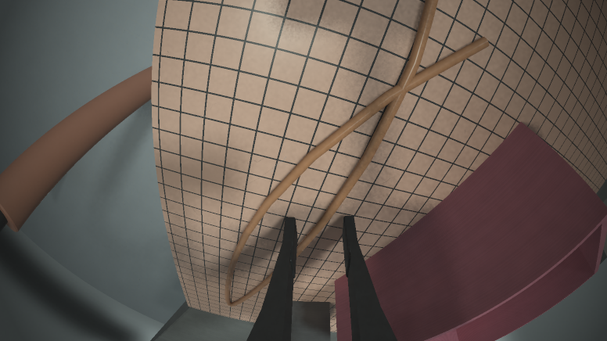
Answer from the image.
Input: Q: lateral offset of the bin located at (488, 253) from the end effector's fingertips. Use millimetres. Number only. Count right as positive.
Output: 75
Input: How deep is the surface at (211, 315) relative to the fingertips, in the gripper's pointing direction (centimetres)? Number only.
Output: 0.7
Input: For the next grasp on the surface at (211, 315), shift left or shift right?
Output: left
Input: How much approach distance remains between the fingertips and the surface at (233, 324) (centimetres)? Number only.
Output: 0.7
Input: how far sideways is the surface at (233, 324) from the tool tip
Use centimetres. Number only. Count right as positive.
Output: -10.6
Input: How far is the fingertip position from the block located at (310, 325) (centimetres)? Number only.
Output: 11.6
